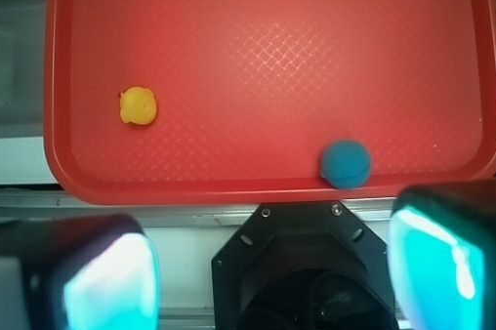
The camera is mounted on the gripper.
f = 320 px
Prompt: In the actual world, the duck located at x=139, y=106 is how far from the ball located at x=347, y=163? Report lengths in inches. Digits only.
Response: 7.0

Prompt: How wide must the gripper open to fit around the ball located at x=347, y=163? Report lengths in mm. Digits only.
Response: 40

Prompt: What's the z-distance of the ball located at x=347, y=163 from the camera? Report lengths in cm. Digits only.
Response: 26.0

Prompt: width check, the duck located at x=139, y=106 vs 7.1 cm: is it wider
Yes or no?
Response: No.

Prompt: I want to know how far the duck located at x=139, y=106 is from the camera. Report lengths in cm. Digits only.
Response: 26.8

